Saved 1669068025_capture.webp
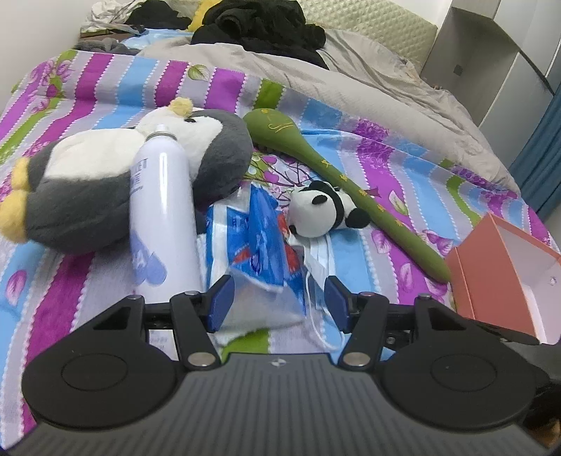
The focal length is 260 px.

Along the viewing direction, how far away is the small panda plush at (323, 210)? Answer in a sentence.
The camera is 30.4 cm from the small panda plush at (323, 210).
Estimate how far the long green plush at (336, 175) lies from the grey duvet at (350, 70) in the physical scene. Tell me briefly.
59.5 cm
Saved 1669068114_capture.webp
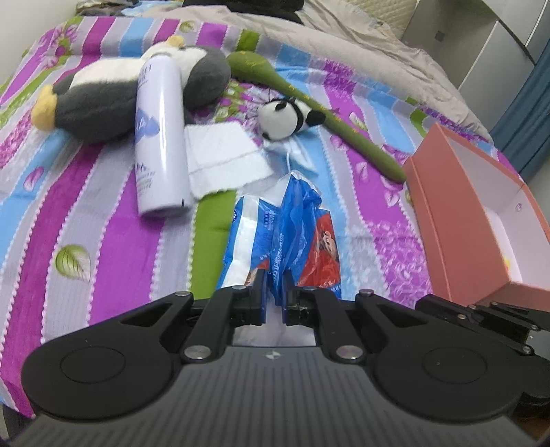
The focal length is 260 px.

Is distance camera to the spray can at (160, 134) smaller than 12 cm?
no
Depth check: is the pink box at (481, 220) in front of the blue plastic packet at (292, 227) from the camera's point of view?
no
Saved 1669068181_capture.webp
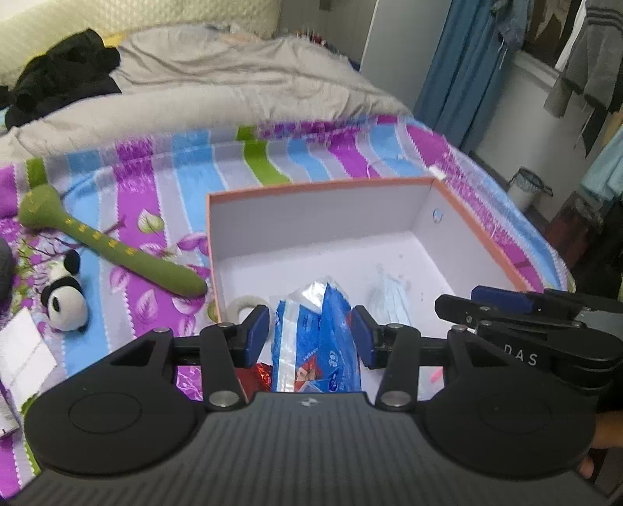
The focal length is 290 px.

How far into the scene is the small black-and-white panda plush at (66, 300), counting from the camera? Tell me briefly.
25.4 cm, roughly.
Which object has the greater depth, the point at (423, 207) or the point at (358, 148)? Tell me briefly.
The point at (358, 148), by depth.
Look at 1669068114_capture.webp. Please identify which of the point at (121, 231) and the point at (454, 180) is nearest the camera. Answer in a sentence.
The closer one is the point at (121, 231).
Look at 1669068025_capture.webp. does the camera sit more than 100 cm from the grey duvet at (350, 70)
no
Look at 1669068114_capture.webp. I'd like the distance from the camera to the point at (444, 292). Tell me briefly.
Depth: 25.7 cm.
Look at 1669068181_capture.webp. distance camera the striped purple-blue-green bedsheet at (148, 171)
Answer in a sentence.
It's 47.2 cm away.
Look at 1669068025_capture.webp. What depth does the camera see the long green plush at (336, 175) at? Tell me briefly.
40.1 cm.
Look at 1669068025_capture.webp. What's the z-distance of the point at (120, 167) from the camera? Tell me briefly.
Estimated at 21.0 cm.
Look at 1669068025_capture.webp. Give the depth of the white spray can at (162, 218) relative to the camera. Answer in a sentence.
It's 19.6 cm away.
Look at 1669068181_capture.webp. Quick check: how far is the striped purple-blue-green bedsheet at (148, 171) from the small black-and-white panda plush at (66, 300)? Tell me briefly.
Estimated: 29.8 cm.
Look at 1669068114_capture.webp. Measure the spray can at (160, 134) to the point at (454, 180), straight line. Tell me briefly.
Around 37.2 cm.
